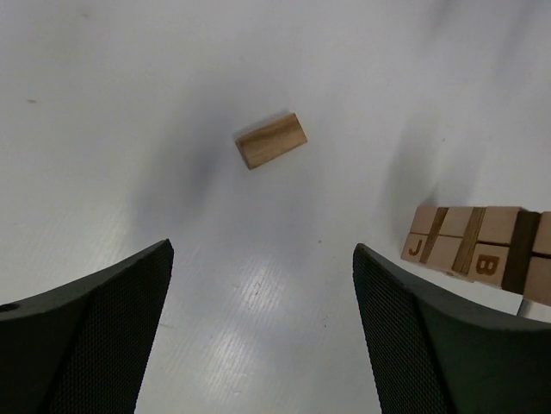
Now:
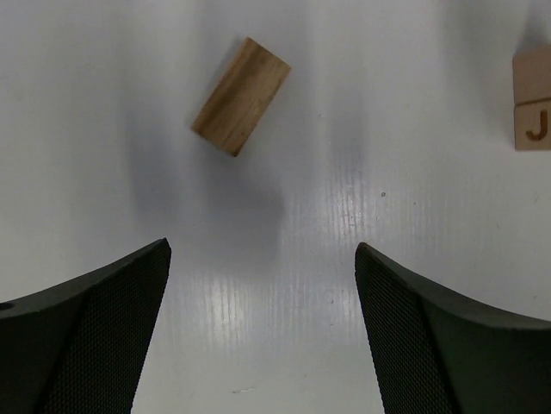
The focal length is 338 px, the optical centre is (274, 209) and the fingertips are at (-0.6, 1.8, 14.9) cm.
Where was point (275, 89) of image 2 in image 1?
[294, 146]
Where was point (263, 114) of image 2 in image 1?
[278, 156]
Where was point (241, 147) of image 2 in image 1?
[258, 166]
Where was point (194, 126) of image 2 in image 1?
[241, 139]
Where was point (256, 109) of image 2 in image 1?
[278, 150]
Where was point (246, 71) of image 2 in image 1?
[284, 128]
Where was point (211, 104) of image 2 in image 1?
[254, 134]
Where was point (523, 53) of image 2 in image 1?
[423, 206]
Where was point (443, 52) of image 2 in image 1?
[386, 182]
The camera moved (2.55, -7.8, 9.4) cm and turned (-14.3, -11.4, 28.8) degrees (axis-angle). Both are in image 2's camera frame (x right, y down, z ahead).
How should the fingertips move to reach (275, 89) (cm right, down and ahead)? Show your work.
Match in image 1: (294, 146)
Lens distortion: small
With the camera's turn undone = (294, 146) rotated by (14.3, 11.4, -28.8) degrees = (306, 33)
Parallax in y = 33 − 89 = -56 px
Pixels from centre = 33 − 209 = -176 px
Depth = (focal length × move down − pixels from centre × move ahead) ÷ parallax = (338 × (-7.8) − (-176) × 9.4) ÷ (-56) = (-2636.4 − (-1654.4)) ÷ (-56) = -982 ÷ (-56) = 17.5 cm
Right of the camera = (x − centre x) × depth ÷ focal length = (275 − 274) × 17.5 ÷ 338 = 0.1 cm
Down from the camera = (y − centre y) × depth ÷ focal length = (89 − 209) × 17.5 ÷ 338 = -6.2 cm
From the fingertips = (right, down, depth) − fingertips = (0.1, -6.2, 17.5) − (-0.6, 1.8, 14.9) = (0.7, -8.0, 2.6) cm
Between the fingers? no
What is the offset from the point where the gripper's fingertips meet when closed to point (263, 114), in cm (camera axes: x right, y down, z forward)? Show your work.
Match in image 1: (278, 156)
Lens distortion: small
With the camera's turn undone = (278, 156) rotated by (14.3, 11.4, -28.8) degrees = (296, 54)
Parallax in y = 54 − 114 = -60 px
Pixels from centre = 54 − 209 = -155 px
Depth = (focal length × move down − pixels from centre × move ahead) ÷ parallax = (338 × (-7.8) − (-155) × 9.4) ÷ (-60) = (-2636.4 − (-1457)) ÷ (-60) = -1179.4 ÷ (-60) = 19.7 cm
Right of the camera = (x − centre x) × depth ÷ focal length = (263 − 274) × 19.7 ÷ 338 = -0.6 cm
Down from the camera = (y − centre y) × depth ÷ focal length = (114 − 209) × 19.7 ÷ 338 = -5.5 cm
From the fingertips = (right, down, depth) − fingertips = (-0.6, -5.5, 19.7) − (-0.6, 1.8, 14.9) = (0.0, -7.3, 4.8) cm
Between the fingers? no
